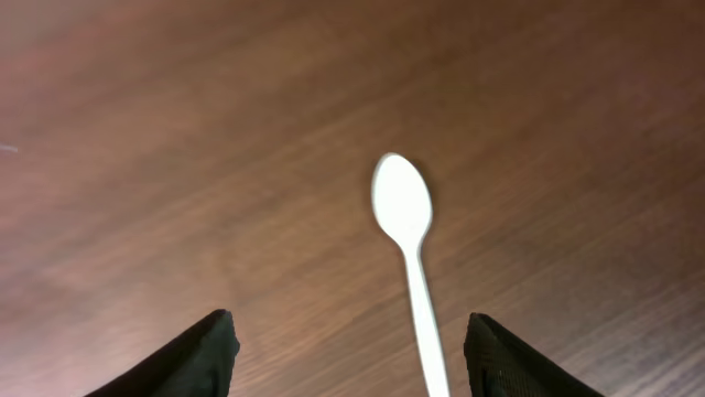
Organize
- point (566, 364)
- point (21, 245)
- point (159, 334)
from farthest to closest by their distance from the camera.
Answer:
point (21, 245), point (159, 334), point (566, 364)

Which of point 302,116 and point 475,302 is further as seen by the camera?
point 302,116

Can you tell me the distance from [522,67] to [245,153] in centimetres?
23.3

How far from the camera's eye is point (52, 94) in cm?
32.0

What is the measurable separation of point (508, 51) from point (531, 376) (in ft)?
0.96

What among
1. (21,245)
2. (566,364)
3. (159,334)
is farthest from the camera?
(21,245)

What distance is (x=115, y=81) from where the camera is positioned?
1.047 feet

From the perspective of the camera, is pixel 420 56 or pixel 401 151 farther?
pixel 420 56

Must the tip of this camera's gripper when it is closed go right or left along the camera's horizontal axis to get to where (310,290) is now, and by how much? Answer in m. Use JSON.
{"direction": "left", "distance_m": 0.026}

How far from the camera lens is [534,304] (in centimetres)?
22.5

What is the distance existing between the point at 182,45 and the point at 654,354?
1.390 ft

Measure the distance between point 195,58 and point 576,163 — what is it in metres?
0.32

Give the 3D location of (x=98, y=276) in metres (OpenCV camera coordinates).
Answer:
(-0.182, 0.057, 0.257)

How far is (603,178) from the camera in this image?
0.25 m

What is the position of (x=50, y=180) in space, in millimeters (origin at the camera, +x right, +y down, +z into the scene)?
(-244, -14, 289)

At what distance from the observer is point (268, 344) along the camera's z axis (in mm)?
230

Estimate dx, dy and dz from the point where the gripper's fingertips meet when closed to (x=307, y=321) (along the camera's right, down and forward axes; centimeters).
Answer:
(-2.7, 4.6, 13.8)

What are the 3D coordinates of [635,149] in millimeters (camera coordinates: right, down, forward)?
(205, -34, 254)

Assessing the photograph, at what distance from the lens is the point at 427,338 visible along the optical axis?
22.2cm

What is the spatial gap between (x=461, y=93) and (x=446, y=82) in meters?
0.01

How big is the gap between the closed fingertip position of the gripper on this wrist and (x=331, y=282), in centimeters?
14.8

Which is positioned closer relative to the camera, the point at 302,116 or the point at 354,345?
the point at 354,345

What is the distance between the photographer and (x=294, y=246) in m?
0.25

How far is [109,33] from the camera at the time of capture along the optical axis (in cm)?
34.0

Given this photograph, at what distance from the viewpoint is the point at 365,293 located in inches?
9.30

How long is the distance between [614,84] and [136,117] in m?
0.39

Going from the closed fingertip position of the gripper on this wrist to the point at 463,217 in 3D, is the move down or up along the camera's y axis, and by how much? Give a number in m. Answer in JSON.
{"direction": "up", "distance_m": 0.021}
